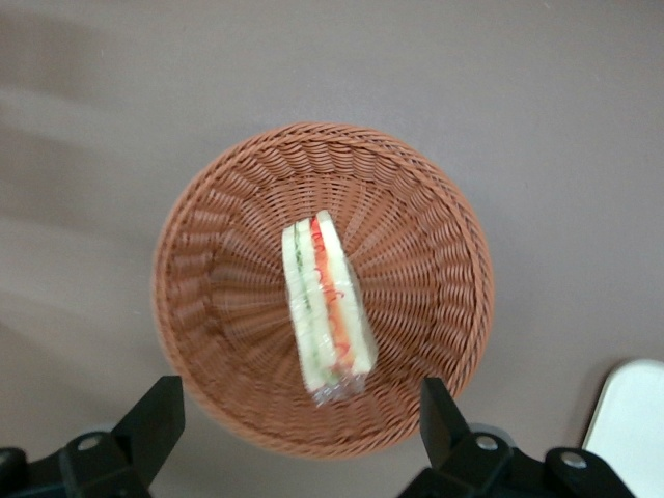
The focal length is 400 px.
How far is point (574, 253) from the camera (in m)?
0.384
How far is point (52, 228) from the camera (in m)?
0.404
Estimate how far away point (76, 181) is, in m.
0.397
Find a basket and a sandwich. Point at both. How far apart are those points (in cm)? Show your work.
Basket: at (218, 260), depth ≈ 38.6 cm
Sandwich: at (325, 306), depth ≈ 29.5 cm
Offset across the image ≈ 11.0 cm
Depth offset = 38.6 - 29.5 = 9.1 cm
Distance = √(offset across the image² + depth offset²) = √(11.0² + 9.1²) = 14.3 cm
